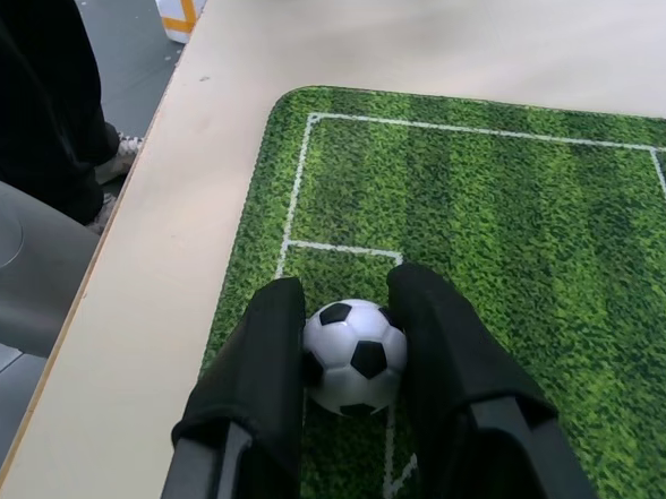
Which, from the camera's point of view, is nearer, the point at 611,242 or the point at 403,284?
the point at 403,284

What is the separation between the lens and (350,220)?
11.6 centimetres

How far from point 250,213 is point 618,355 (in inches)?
3.66

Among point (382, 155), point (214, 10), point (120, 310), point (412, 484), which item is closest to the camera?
point (412, 484)

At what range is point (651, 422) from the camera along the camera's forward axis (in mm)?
91

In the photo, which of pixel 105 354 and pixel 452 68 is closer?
pixel 105 354

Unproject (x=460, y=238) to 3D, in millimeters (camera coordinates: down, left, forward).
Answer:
(-3, -32, 114)

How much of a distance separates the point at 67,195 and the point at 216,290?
869mm

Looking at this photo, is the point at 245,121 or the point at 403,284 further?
the point at 245,121

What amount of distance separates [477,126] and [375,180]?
3.8 cm

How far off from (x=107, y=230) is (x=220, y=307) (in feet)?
0.133

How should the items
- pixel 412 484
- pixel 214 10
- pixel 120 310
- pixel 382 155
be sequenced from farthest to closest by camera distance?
pixel 214 10
pixel 382 155
pixel 120 310
pixel 412 484

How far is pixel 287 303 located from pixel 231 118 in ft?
0.260

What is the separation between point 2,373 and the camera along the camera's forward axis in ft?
2.656

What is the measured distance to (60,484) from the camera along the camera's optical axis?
8.6 cm

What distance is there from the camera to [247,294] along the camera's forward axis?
0.346 ft

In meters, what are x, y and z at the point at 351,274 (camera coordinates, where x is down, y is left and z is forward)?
(0.006, -0.004, 0.108)

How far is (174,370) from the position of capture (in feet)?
0.321

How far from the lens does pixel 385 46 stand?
0.156 meters

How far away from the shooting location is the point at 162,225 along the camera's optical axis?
4.62 inches

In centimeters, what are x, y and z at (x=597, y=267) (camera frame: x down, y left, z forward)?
(0.4, -6.5, 11.0)

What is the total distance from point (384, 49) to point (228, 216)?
0.277 ft

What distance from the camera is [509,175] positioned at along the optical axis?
0.407ft
